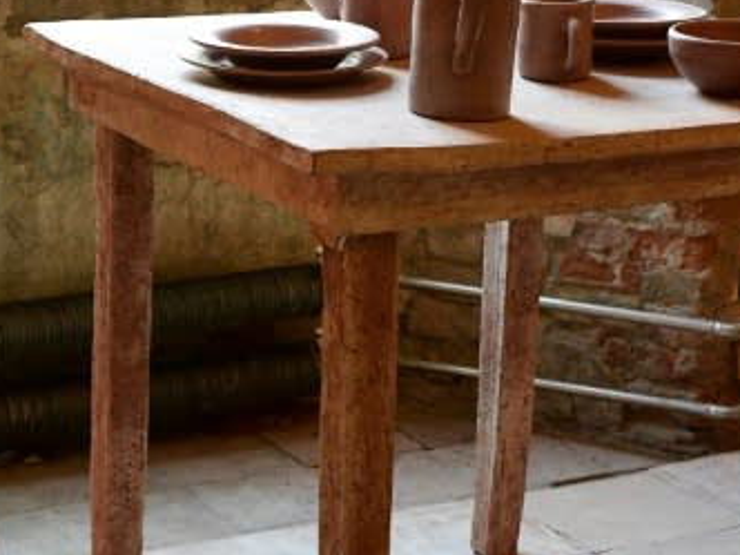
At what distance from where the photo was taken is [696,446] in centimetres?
484

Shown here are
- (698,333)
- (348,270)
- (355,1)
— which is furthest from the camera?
(698,333)

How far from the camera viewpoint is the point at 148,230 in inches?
141

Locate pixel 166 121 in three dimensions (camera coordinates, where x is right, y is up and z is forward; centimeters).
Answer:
(-30, 23, 331)

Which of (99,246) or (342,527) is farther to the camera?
(99,246)

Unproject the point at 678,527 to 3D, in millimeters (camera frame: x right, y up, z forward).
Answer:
(587, -475, 4261)

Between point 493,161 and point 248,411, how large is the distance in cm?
247

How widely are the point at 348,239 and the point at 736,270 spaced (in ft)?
6.70

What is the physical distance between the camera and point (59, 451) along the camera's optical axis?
5110mm

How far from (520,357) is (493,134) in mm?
1065

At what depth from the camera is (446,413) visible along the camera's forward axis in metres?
5.28

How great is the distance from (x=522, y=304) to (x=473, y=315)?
1256 mm

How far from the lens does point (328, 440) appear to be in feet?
9.81

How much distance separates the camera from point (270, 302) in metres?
5.14

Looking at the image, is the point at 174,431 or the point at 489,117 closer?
the point at 489,117

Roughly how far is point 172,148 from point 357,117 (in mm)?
376

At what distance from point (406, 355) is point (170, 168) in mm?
734

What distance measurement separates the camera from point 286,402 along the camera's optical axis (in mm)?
5303

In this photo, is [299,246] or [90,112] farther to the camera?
[299,246]

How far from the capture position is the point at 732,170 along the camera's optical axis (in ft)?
10.4

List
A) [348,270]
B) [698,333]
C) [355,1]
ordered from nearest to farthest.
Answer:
[348,270], [355,1], [698,333]

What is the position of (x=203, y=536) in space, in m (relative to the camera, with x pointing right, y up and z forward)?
(-0.34, -0.53, 4.61)

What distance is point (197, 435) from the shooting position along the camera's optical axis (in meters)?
5.20
